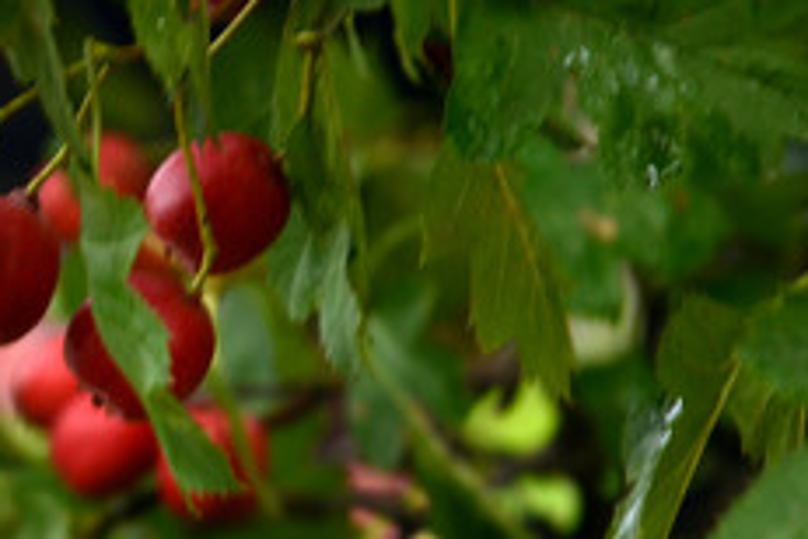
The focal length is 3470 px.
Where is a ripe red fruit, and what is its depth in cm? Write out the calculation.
Position in the image: (180, 344)
Edge pixels: (78, 372), (208, 316)
Size in pixels = √((208 - 78)² + (372 - 316)²) = 142 px
Actual size ≈ 1.1 cm
Distance = focal length · actual size / size in pixels = 3470 · 1.1 / 142 = 26.9 cm
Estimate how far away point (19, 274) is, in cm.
28.3
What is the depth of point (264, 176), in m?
0.27
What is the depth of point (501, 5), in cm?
27.1
